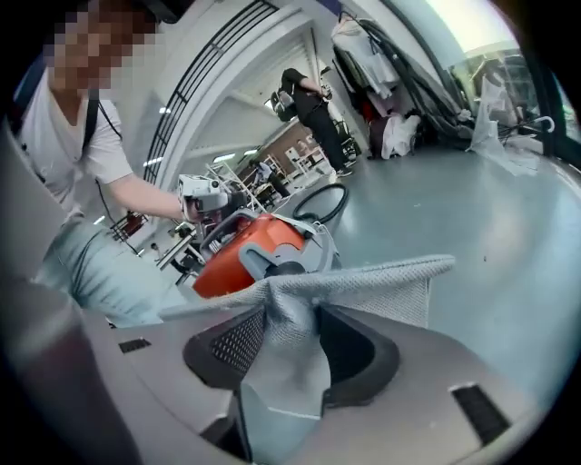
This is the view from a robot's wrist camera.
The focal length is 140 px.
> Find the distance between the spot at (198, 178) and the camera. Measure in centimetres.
26.3 centimetres
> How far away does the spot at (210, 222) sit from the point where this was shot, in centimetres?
28.4 centimetres
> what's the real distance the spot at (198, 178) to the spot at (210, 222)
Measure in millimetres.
104 millimetres
